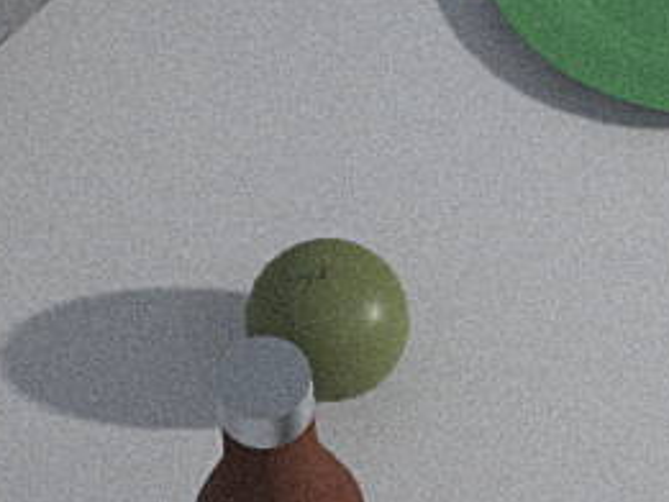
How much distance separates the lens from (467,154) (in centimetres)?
90.5

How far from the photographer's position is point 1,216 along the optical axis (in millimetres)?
892

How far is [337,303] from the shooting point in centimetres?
77.9

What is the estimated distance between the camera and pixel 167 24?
3.151 ft

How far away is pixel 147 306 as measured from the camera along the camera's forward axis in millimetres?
860
